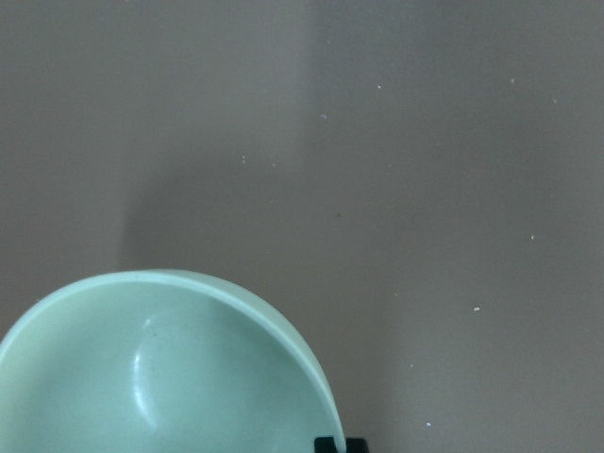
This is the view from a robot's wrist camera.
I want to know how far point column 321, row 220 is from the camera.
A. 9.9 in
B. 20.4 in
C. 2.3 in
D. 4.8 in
A. 9.9 in
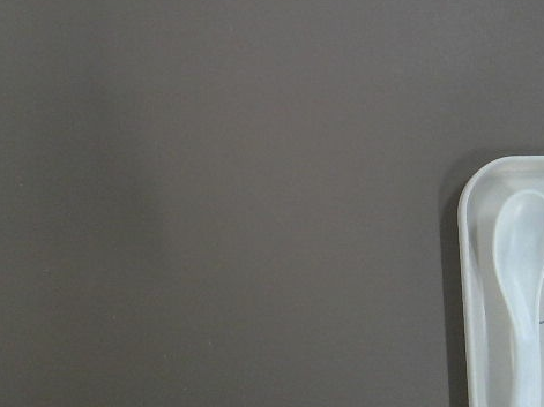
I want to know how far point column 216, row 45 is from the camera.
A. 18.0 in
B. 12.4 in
B. 12.4 in
